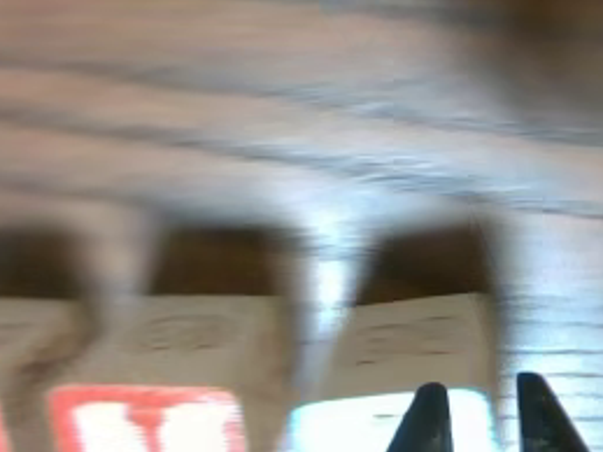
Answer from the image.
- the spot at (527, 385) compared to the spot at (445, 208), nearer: spot at (527, 385)
